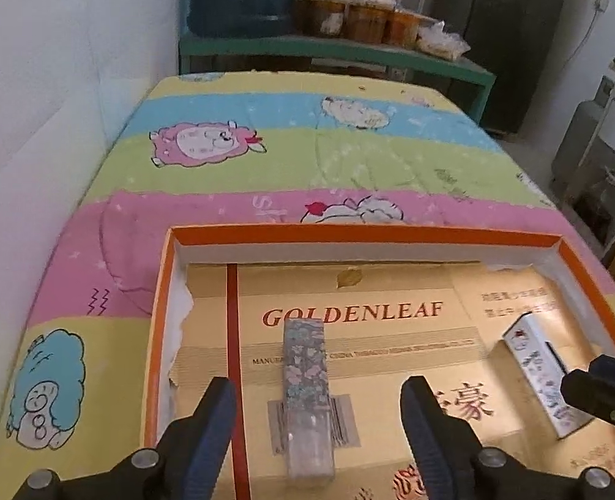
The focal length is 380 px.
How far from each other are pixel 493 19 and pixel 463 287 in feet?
6.340

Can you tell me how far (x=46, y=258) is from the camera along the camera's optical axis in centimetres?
23.5

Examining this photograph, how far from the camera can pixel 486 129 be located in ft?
6.447

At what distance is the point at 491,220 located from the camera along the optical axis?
0.324 meters

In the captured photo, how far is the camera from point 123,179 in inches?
12.14

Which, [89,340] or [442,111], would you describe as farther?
[442,111]

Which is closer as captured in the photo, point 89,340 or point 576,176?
point 89,340

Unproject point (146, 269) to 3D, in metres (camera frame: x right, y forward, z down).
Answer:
(-0.105, 0.230, 0.011)

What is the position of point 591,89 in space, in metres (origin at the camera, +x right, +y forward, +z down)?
(1.513, 1.473, -0.925)

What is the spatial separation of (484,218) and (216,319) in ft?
0.835

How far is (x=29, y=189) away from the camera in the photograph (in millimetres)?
212

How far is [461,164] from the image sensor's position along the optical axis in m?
0.401

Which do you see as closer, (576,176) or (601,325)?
(601,325)

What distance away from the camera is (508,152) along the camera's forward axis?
5.992 feet

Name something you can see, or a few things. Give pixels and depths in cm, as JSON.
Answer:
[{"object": "striped cartoon-sheep cloth", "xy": [265, 148], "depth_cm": 36.7}, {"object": "floral-patterned bar", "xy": [305, 374], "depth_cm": 16.1}, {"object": "orange-rimmed shallow box", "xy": [155, 325], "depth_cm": 16.2}, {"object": "dark refrigerator", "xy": [510, 1], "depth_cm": 141.0}]

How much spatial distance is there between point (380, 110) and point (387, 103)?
0.125ft

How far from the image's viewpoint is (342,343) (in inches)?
7.90

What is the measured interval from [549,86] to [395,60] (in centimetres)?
161.5
